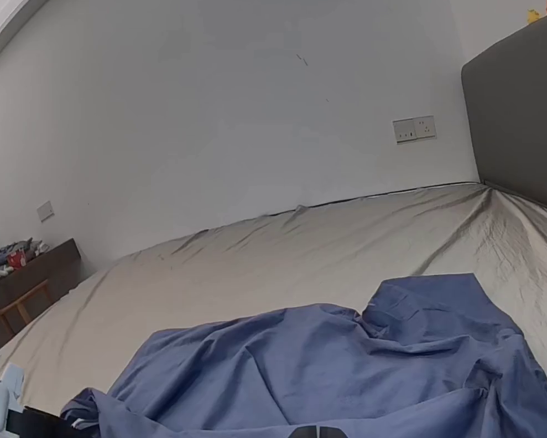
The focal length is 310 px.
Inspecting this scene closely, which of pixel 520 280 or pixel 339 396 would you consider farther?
pixel 520 280

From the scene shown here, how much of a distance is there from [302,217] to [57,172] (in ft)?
5.18

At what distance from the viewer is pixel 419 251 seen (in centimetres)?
60.1

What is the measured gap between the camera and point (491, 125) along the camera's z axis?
903mm

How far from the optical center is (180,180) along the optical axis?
1.55 meters

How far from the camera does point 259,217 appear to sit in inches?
58.23

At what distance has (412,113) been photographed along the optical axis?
4.005 feet

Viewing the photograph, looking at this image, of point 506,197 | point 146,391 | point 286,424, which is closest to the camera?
point 286,424

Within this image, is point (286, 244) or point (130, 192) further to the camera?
point (130, 192)

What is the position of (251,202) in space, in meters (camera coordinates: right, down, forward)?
(-0.102, -0.077, 1.493)

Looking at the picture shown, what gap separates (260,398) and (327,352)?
3.96 inches

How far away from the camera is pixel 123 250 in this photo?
1.74 metres

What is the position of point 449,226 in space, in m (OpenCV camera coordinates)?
(0.430, 0.001, 0.696)

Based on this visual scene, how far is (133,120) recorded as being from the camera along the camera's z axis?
1.52 metres

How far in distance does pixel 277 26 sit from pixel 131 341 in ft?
4.35

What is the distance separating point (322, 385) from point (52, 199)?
2119mm

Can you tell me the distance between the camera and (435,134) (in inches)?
47.84

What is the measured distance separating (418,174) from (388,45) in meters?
0.58

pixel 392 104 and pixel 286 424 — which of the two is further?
pixel 392 104

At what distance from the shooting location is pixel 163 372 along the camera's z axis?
44.8 centimetres

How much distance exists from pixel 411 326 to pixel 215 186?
1.28 metres

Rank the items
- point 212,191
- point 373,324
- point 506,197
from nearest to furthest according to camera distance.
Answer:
1. point 373,324
2. point 506,197
3. point 212,191

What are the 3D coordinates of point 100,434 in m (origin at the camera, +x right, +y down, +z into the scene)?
(-0.226, 0.243, 0.288)
